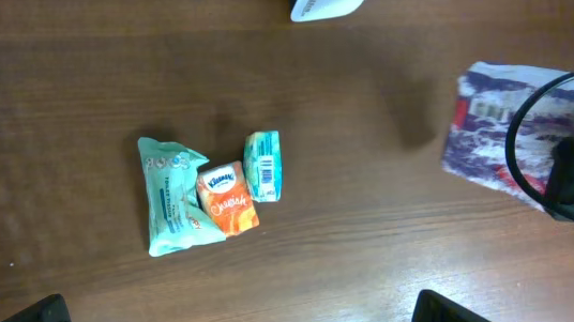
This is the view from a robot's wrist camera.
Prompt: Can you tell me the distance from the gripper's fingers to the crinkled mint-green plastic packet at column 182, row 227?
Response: 267 mm.

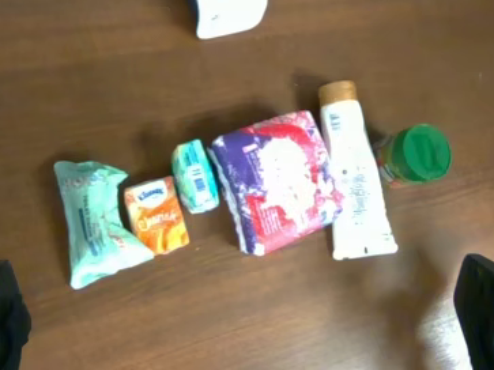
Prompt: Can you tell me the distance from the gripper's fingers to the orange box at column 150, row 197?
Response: 391 mm.

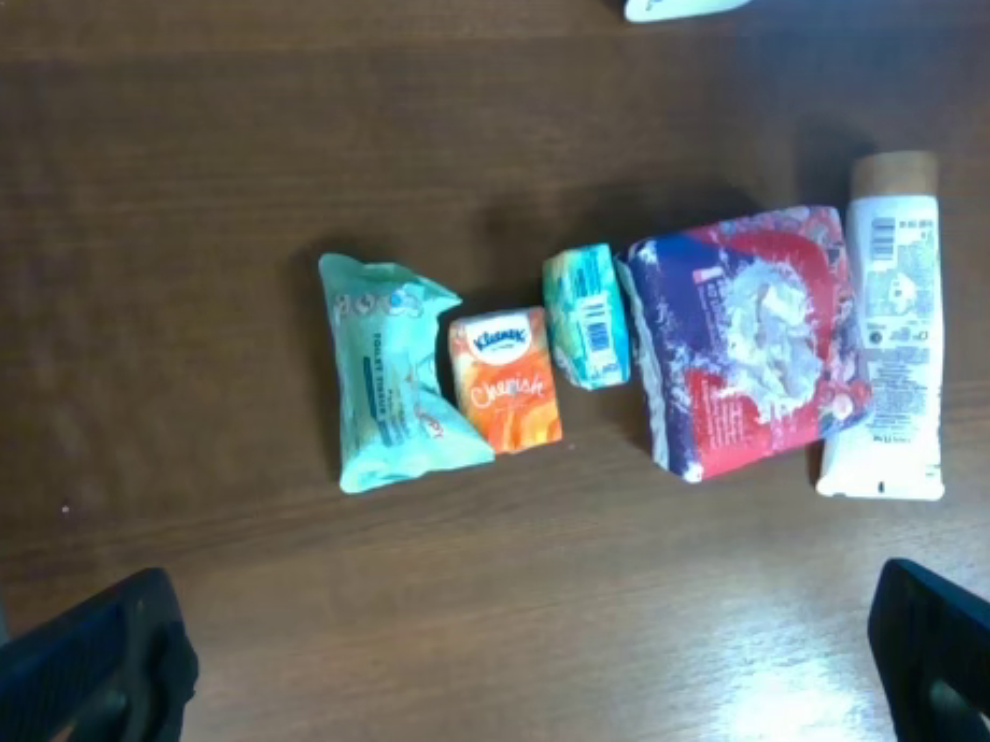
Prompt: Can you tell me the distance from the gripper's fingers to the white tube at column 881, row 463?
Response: 404 mm.

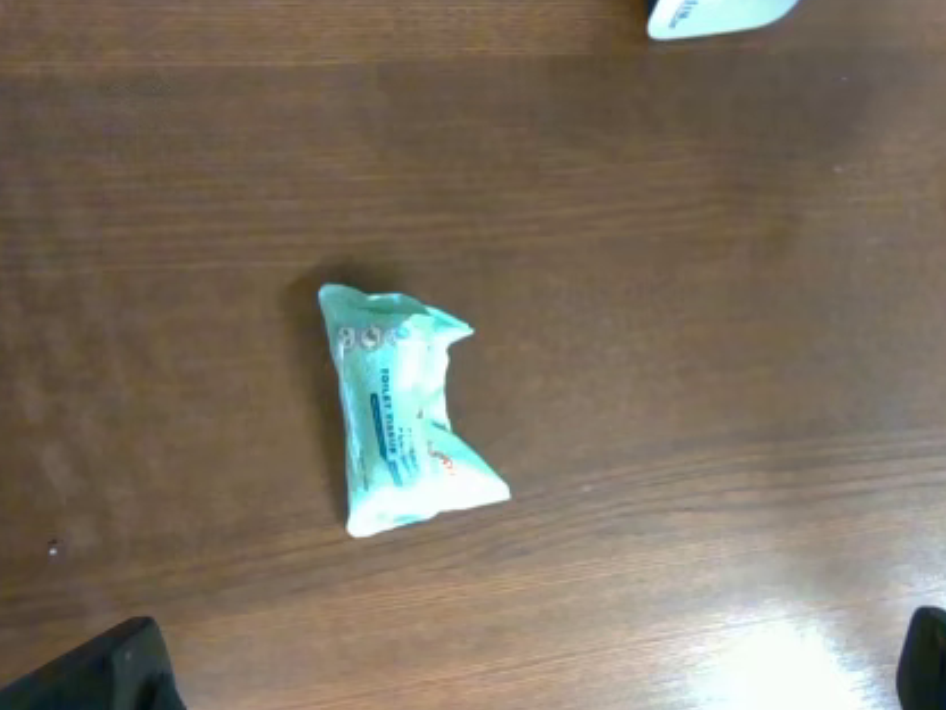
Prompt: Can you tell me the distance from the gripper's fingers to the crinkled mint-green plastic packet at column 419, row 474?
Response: 266 mm.

